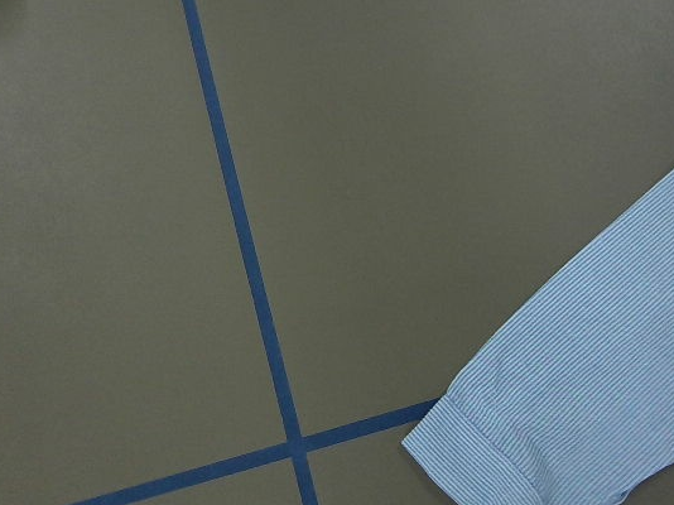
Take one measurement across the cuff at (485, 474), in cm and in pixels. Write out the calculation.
True size ≈ 4.1 cm
Edges: (457, 502), (504, 457)
Size in the image = sqrt((504 - 457)^2 + (502 - 457)^2) = 65 px
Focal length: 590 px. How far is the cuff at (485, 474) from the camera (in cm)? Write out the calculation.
Depth = focal length * true size / size in the image = 590 * 4.1 / 65 = 37.2 cm
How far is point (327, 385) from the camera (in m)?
0.400
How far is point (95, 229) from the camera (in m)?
0.432
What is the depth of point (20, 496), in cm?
39.6
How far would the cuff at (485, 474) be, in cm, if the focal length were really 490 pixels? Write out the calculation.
Depth = focal length * true size / size in the image = 490 * 4.1 / 65 = 30.9 cm
